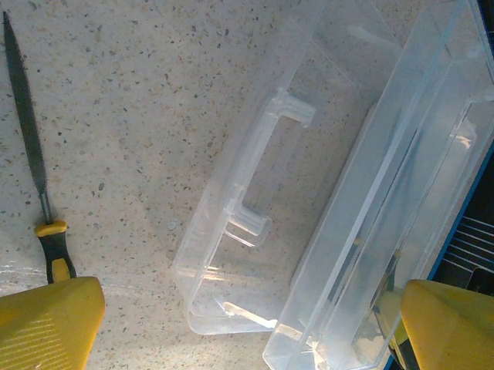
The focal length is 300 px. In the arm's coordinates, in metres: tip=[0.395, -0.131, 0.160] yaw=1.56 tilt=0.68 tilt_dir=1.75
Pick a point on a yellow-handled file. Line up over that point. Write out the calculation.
Yellow-handled file: at (31, 139)
Spot straight below the gripper: (117, 175)
Offset right in the picture ≈ -0.042 m
Offset up in the picture ≈ 0.032 m
Picture right, in the arm's axes = (cos(yaw), sin(yaw)) = (cos(1.56), sin(1.56)) = (0.011, 1.000)
Picture up, in the arm's axes = (-sin(yaw), cos(yaw)) = (-1.000, 0.011)
Move = offset right * picture right + offset up * picture up = -0.042 * (0.011, 1.000) + 0.032 * (-1.000, 0.011) = (-0.032, -0.042) m
Goal = tip + move = (0.395, -0.131) + (-0.032, -0.042) = (0.363, -0.173) m
Length of the move = sqrt((-0.032)^2 + (-0.042)^2) = 0.053 m
Lined up before the move (within 0.02 m)? 0.053 >= 0.02, so no
